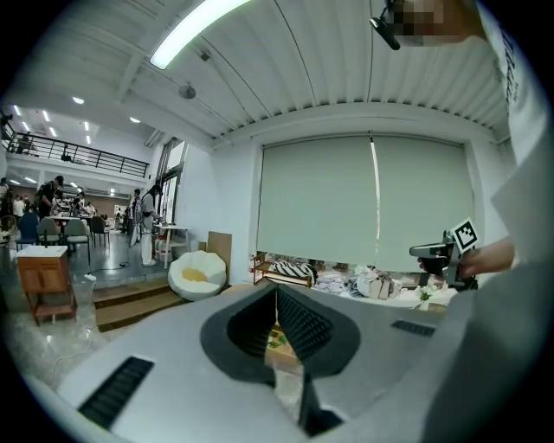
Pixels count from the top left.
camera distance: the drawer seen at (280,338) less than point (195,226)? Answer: Yes.
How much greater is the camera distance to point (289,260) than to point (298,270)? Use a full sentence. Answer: The front-to-back separation from point (298,270) back to point (289,260) is 0.68 meters.
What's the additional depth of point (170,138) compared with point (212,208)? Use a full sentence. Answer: The additional distance from the camera to point (170,138), beyond point (212,208), is 1.96 meters.
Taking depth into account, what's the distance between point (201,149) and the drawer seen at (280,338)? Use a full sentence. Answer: Measured in 3D, the distance from point (201,149) to the drawer seen at (280,338) is 3.25 meters.
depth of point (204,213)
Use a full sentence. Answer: Seen from the camera, point (204,213) lies at a depth of 2.47 meters.
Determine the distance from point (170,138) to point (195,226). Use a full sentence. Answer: A string stretched from point (170,138) to point (195,226) would measure 5.16 meters.
